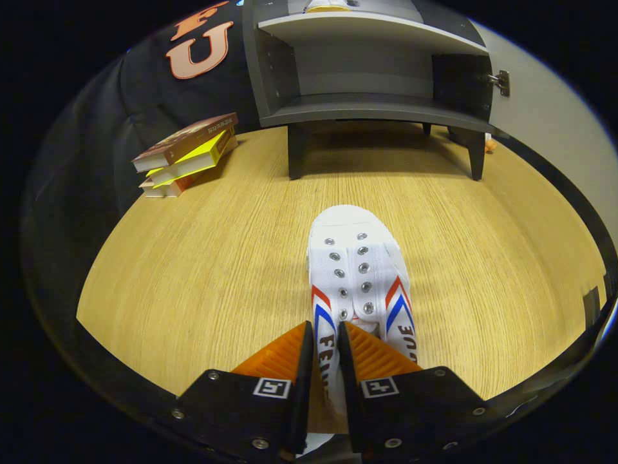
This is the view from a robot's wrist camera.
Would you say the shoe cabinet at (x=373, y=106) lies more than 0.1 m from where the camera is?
yes

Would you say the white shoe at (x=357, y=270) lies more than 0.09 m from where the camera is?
yes

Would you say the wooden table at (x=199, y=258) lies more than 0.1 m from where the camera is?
yes

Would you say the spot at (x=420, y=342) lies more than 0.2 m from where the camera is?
no

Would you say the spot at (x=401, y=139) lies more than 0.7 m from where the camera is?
no

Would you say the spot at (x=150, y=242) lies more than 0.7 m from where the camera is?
no

